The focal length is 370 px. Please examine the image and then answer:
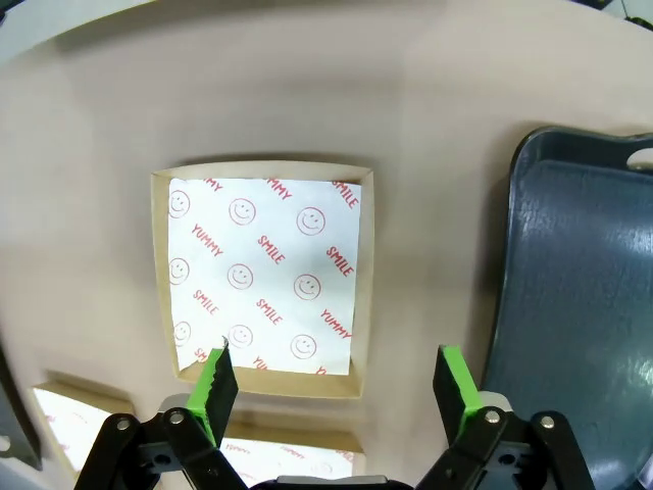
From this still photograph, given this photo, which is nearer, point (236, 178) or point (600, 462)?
point (236, 178)

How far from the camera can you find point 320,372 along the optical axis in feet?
0.811

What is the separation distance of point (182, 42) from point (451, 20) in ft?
0.558

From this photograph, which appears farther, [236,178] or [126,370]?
[126,370]

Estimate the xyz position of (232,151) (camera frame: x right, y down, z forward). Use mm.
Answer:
(-61, -63, 218)

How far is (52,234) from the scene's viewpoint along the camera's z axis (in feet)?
0.809

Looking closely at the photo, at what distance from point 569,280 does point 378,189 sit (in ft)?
0.481

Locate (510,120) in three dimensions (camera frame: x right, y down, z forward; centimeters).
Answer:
(10.9, -8.0, 19.7)

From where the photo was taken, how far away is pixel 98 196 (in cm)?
23.4

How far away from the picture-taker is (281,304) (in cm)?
24.1

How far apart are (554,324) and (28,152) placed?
1.431 ft

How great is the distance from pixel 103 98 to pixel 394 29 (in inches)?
8.01

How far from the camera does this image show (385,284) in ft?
0.760

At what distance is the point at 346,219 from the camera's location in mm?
221

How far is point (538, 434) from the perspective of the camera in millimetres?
79

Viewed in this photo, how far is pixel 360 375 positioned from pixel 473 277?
9.7 cm

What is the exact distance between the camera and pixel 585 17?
0.170m

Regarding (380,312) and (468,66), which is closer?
(468,66)

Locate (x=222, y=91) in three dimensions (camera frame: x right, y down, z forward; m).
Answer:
(-0.067, -0.100, 0.208)

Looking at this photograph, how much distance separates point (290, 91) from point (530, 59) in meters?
0.151

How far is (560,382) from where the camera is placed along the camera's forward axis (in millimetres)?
237
